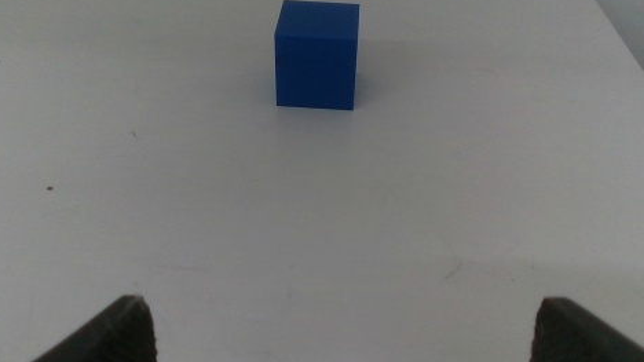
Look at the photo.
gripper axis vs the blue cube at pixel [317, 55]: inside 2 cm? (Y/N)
Y

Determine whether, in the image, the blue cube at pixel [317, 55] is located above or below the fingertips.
Above

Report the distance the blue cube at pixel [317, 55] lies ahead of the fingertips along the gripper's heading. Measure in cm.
Approx. 29 cm

